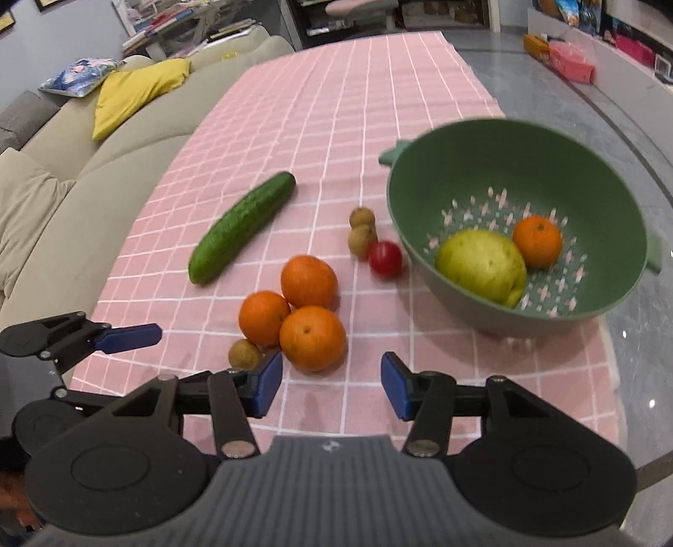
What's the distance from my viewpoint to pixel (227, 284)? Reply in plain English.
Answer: Estimated at 12.1 in.
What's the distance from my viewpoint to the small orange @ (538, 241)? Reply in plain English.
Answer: Estimated at 8.1 in.
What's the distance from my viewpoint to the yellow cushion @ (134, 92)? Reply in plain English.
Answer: Estimated at 35.6 in.
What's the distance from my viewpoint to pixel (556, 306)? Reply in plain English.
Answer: Estimated at 8.2 in.
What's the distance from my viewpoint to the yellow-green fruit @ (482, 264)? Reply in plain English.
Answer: Estimated at 7.1 in.
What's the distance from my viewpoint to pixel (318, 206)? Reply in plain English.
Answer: Estimated at 13.2 in.
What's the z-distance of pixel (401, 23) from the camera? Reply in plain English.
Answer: Its depth is about 64.8 in.
